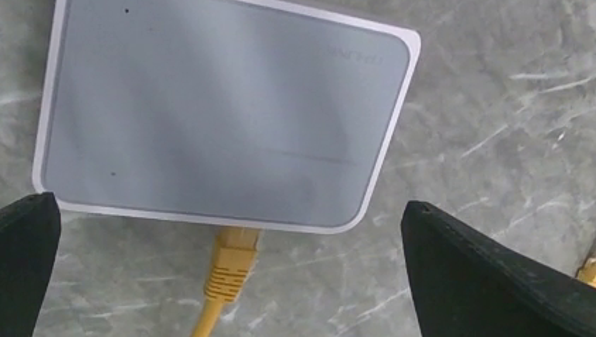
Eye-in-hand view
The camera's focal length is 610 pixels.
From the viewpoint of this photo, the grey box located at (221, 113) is 0.170 metres away.
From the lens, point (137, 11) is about 0.151 metres away.
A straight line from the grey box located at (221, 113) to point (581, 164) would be 0.164 metres long.
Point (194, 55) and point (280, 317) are 0.128 metres apart.
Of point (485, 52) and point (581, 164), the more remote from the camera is point (581, 164).
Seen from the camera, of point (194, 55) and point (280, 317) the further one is point (280, 317).
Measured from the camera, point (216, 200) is 0.183 metres away.
